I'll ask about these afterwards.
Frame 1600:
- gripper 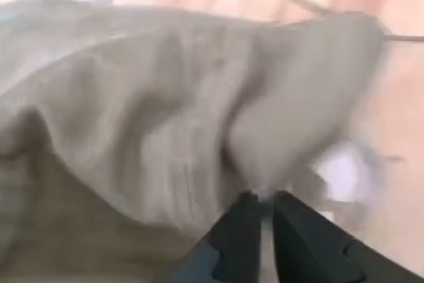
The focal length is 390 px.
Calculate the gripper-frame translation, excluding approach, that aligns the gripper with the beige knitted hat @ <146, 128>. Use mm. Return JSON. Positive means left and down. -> {"left_mm": 41, "down_mm": -13}
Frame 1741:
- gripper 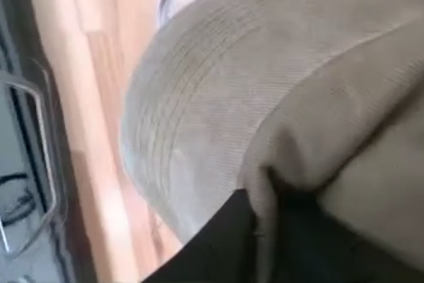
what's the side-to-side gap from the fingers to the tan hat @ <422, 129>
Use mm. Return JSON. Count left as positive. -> {"left_mm": -34}
